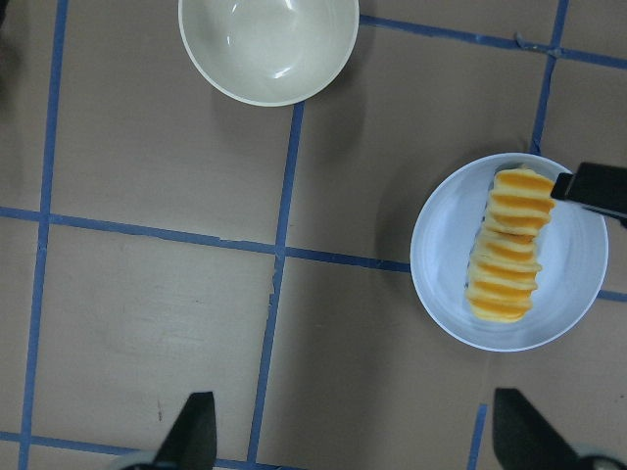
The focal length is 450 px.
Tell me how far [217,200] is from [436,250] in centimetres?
23.2

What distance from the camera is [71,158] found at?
456 millimetres

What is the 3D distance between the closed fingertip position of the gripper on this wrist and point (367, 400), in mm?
357

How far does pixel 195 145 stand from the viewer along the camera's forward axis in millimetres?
459

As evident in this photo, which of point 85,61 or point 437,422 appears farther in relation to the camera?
point 437,422

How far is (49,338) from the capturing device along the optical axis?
47.5 centimetres

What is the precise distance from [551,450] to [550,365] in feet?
1.456

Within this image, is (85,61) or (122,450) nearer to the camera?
(85,61)

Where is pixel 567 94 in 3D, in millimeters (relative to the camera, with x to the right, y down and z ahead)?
(258, -146, 465)

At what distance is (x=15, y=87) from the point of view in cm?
44.7

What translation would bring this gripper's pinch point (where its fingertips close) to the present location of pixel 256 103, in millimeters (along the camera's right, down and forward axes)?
(-64, -173, 233)

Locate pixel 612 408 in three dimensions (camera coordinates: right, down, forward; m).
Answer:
(0.330, 0.192, 0.503)

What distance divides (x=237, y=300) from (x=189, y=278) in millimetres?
54

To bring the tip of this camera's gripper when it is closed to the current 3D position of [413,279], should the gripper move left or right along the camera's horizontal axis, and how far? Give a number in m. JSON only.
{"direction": "right", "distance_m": 0.085}

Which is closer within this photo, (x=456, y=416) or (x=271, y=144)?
(x=271, y=144)

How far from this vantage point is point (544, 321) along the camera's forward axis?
47.3cm

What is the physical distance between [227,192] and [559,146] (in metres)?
0.347

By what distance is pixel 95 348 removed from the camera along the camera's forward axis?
47.7 centimetres

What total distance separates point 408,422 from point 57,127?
478 mm

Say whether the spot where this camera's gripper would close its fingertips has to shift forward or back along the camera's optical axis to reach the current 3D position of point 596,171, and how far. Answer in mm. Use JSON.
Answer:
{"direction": "forward", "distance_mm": 166}

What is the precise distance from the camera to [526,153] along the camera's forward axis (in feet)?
1.544

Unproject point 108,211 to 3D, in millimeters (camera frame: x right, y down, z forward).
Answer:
(-212, -26, 463)

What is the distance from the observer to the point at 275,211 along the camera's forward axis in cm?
46.9

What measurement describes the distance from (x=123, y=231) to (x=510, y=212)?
38.3 centimetres

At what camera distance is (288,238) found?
472 millimetres
